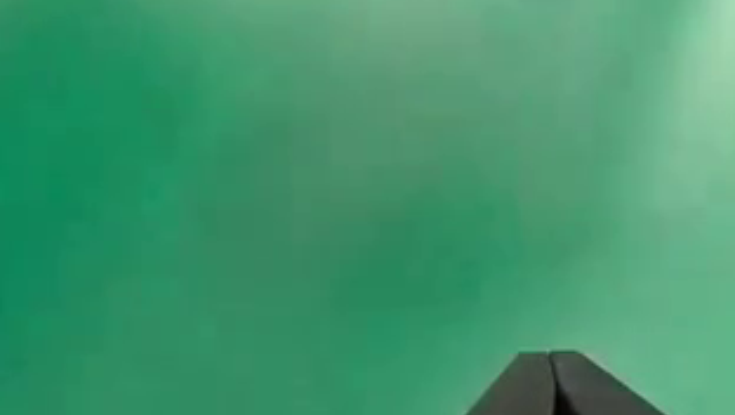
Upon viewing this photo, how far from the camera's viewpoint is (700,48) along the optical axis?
0.259 m

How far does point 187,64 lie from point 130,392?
0.368ft

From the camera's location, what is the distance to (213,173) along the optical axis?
23.0 centimetres

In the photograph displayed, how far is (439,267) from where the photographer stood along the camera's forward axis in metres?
0.208

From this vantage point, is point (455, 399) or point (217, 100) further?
point (217, 100)

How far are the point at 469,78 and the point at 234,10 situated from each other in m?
0.084

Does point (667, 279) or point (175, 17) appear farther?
point (175, 17)

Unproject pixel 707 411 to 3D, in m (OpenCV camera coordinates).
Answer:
(0.085, 0.051, 0.179)

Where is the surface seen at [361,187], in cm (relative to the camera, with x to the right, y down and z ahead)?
(-0.1, -0.6, 22.6)

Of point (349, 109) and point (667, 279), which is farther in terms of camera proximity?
point (349, 109)

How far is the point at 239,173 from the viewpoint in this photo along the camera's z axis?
0.754ft

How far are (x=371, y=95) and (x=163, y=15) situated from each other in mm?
78

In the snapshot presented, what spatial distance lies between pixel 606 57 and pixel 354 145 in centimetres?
9.4

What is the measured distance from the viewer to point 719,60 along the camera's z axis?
0.836ft

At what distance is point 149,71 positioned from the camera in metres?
0.255

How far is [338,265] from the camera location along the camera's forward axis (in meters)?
0.209

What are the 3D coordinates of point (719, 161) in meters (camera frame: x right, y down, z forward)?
(0.111, -0.015, 0.228)

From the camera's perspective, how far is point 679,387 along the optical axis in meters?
0.183

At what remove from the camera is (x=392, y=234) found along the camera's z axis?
0.215 m

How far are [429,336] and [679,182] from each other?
0.093 metres

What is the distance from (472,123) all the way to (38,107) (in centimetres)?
13.0
